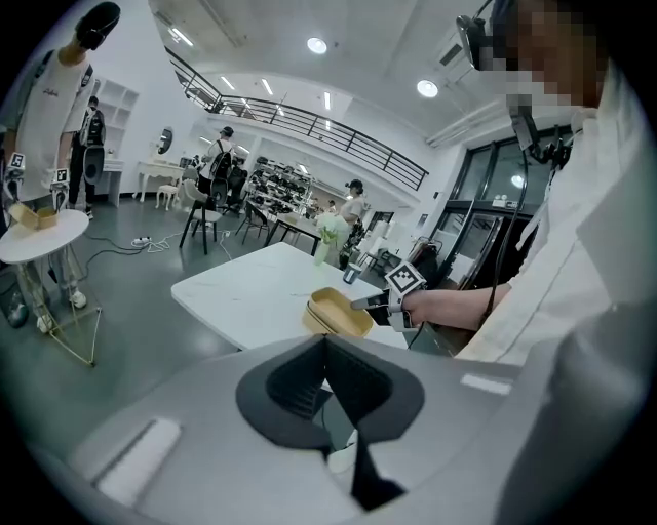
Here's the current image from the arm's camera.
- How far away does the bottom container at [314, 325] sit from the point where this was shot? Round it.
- 0.4 meters
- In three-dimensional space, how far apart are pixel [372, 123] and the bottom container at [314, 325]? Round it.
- 5.3 meters
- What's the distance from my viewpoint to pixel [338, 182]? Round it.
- 4.5 meters
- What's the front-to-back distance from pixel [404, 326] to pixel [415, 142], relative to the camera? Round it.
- 3.3 meters
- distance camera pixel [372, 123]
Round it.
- 3.5 meters
